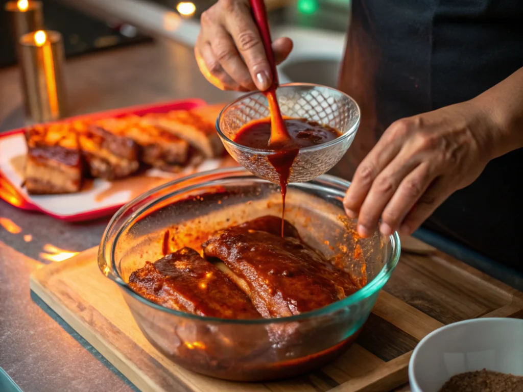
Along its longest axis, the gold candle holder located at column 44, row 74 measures 123 mm.
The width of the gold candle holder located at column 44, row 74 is 52 mm.
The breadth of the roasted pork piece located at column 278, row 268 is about 75 mm.
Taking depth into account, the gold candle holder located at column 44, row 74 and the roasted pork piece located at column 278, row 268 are 617 mm apart.
